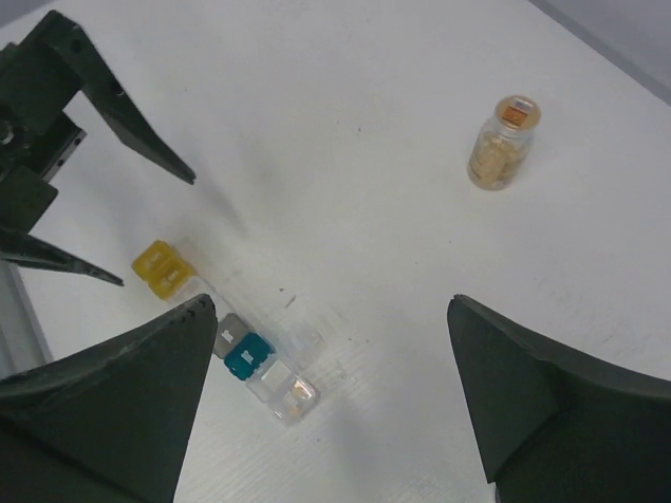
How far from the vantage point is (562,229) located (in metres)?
0.413

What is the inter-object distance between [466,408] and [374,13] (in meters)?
0.496

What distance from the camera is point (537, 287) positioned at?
395 millimetres

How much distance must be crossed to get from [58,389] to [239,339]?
12.76 inches

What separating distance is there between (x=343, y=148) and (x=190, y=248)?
20.5cm

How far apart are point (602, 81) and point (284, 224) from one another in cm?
40.2

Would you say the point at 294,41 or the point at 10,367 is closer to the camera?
the point at 10,367

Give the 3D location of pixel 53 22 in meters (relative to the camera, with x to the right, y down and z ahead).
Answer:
(-0.160, -0.130, 0.232)

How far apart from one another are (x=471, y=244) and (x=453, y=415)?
0.544 feet

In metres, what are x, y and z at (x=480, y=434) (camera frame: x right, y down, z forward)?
(0.042, 0.053, 0.118)

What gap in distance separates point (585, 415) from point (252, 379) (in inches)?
14.04

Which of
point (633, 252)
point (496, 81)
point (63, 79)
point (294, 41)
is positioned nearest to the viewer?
point (63, 79)

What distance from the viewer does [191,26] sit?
0.571m

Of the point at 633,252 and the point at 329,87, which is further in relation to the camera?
the point at 329,87

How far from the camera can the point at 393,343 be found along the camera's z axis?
0.390 meters

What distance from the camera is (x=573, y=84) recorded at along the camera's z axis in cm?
47.4

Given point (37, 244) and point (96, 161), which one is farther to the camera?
point (96, 161)

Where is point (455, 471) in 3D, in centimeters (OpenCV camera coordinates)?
(10.3, 18.8, 34.6)

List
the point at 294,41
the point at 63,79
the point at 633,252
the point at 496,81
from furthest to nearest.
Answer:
the point at 294,41 → the point at 496,81 → the point at 633,252 → the point at 63,79

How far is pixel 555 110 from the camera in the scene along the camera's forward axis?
0.464 metres

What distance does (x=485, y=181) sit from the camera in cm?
42.4

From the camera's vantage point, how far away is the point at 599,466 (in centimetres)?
6.6

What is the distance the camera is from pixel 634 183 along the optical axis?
0.423m
